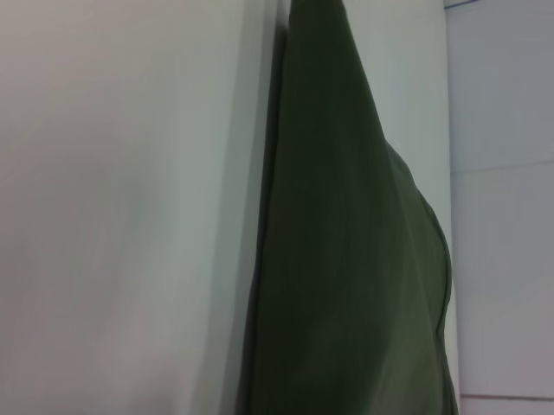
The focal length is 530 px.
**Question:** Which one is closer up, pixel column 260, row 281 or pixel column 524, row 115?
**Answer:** pixel column 260, row 281

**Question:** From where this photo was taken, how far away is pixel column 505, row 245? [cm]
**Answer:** about 84.1 cm

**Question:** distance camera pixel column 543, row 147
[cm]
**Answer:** about 87.5 cm

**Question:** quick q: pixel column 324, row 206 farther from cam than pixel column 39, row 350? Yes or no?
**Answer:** yes

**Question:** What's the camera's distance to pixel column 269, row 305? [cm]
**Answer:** about 21.5 cm

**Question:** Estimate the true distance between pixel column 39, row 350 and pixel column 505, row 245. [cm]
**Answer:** about 83.2 cm

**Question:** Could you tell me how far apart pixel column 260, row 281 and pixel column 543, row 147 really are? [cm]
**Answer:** about 80.2 cm

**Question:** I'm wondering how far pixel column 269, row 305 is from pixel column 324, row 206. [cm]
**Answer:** about 4.7 cm

